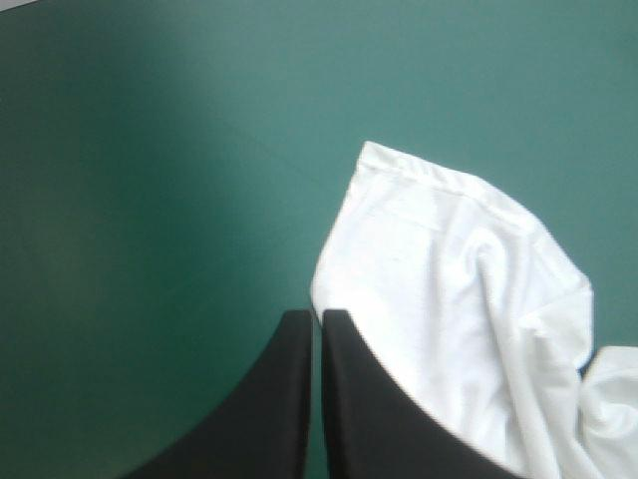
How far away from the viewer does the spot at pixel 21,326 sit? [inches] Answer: 14.7 in
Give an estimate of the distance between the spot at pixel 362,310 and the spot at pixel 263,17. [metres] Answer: 0.300 m
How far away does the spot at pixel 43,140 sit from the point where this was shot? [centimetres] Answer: 43.5 cm
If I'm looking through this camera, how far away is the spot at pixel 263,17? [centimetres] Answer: 48.4 cm
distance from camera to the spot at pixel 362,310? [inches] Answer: 14.7 in
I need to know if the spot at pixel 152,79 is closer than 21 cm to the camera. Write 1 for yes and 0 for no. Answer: 0
